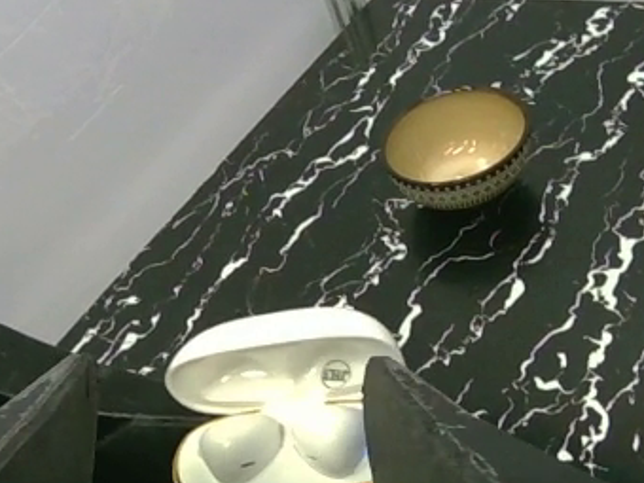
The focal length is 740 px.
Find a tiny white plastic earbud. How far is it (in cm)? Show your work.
Location: (239, 444)
Opposite edges: (204, 463), (281, 425)
Span in pixels = √((281 - 204)² + (463 - 425)²) = 86 px
True span ≈ 1.9 cm
Distance from the camera = focal length × true span / span in pixels = 740 × 1.9 / 86 = 16.3 cm
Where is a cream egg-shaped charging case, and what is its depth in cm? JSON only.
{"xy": [283, 459], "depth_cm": 15.1}
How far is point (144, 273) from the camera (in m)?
0.70
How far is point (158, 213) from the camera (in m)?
0.74
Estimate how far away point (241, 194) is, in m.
0.72
